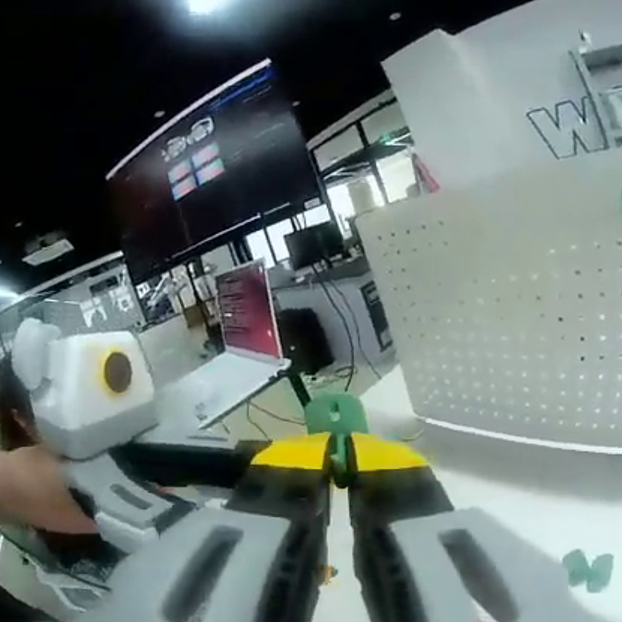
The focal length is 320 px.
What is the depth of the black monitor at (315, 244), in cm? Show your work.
Actual size ≈ 55.0 cm
Endpoints: (289, 251), (342, 238)
Apparent size = √((342 − 289)² + (251 − 238)²) = 55 px
Distance = focal length × actual size / apparent size = 320 × 55.0 / 55 = 320.0 cm
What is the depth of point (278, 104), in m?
0.56
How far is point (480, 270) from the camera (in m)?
0.34
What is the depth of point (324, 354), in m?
2.75
